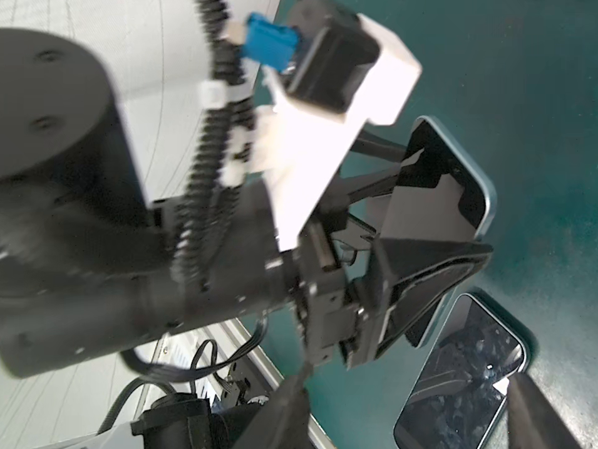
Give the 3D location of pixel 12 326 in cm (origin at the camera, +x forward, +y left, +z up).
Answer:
(18.2, 9.4, -3.0)

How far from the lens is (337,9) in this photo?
142mm

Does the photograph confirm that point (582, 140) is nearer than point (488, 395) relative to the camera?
Yes

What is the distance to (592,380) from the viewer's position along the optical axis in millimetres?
265

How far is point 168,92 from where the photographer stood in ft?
2.164

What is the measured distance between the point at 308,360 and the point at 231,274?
5.4cm

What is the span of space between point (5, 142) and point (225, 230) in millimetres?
80

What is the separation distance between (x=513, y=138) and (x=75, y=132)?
303 millimetres

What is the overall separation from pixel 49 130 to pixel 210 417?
1.337 ft

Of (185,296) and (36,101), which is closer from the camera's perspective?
(36,101)

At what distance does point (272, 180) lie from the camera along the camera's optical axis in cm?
18.8

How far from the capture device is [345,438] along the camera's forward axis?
0.454 metres

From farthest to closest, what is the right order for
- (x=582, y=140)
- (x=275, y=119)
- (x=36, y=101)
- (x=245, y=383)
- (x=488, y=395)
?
(x=245, y=383), (x=488, y=395), (x=582, y=140), (x=275, y=119), (x=36, y=101)

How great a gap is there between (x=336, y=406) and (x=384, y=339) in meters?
0.282

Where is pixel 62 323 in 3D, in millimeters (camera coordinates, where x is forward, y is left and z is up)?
(185, 81, -31)

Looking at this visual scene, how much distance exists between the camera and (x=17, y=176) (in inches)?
4.79

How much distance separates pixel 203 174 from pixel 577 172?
265mm

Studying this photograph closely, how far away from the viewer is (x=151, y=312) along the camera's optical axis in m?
0.193

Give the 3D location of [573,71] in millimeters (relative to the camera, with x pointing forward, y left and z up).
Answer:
(276, -210, 109)

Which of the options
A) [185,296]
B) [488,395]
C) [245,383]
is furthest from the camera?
[245,383]

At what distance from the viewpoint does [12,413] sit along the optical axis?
0.755 m

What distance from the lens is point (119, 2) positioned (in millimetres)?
584

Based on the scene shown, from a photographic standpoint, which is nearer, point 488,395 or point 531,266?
point 531,266
